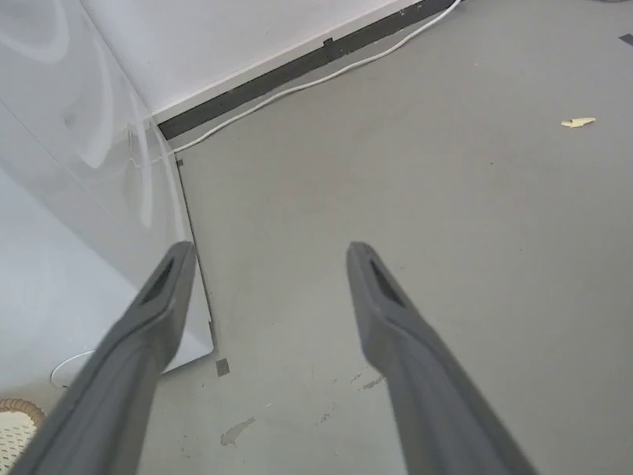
How far does point 117,307 lie from the point of view of this shot, in inches?
Answer:
~13.3 inches.
From point 117,307, how far is point 430,469, in inches?
Answer:
~13.4 inches.
What's the distance to point 98,278 from the camera position, in inches?
Answer:
~11.8 inches.
